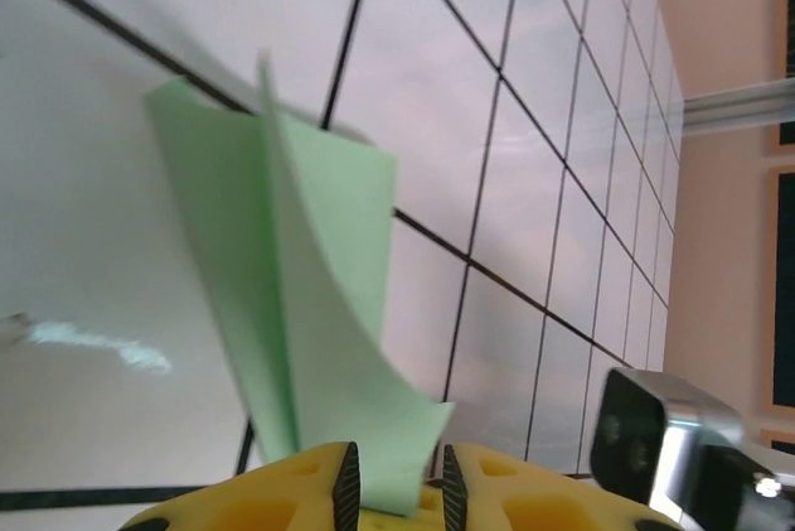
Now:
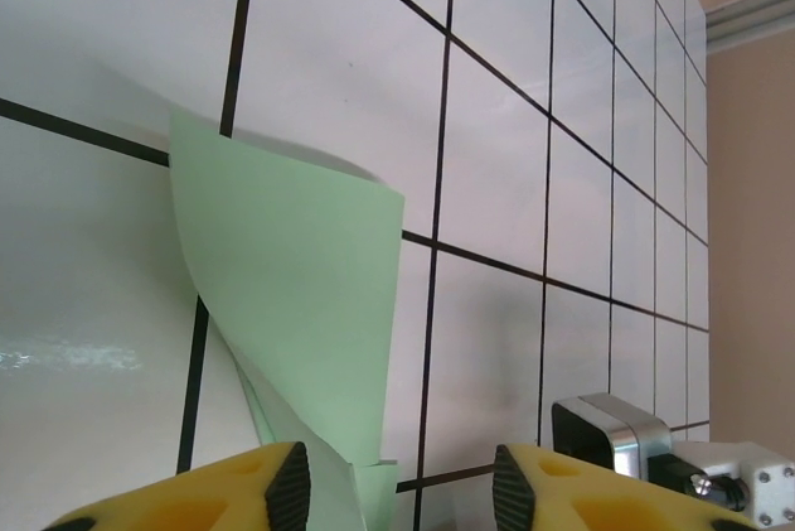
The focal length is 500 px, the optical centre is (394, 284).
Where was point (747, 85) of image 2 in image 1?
[713, 169]
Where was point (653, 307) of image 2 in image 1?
[622, 355]
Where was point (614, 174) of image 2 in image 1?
[606, 227]
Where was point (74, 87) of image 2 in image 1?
[217, 53]
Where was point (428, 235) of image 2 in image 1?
[464, 251]
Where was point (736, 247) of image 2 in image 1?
[691, 313]
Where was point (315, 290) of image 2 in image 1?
[373, 283]
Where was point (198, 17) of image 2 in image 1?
[318, 13]
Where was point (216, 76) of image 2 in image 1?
[324, 69]
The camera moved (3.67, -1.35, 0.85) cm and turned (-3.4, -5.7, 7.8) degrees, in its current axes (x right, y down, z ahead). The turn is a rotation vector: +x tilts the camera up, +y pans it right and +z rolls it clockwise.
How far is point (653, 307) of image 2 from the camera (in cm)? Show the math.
Match in image 1: (622, 355)
Lens distortion: small
With the camera's turn undone = (622, 355) rotated by (3.4, 5.7, -7.8) degrees = (690, 291)
Shift in x = 690 - 653 = 37 px
Pixels from centre = 690 - 394 = 296 px
Depth = (focal length × move right - pixels from centre × move ahead) / shift = (500 × 3.67 - 296 × 0.85) / 37 = (1835 - 251.6) / 37 = 1583.4 / 37 = 42.8 cm
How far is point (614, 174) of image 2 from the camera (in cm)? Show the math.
Match in image 1: (606, 227)
Lens distortion: small
With the camera's turn undone = (606, 227) rotated by (3.4, 5.7, -7.8) degrees = (657, 160)
Shift in x = 657 - 614 = 43 px
Pixels from centre = 657 - 394 = 263 px
Depth = (focal length × move right - pixels from centre × move ahead) / shift = (500 × 3.67 - 263 × 0.85) / 43 = (1835 - 223.55) / 43 = 1611.45 / 43 = 37.5 cm
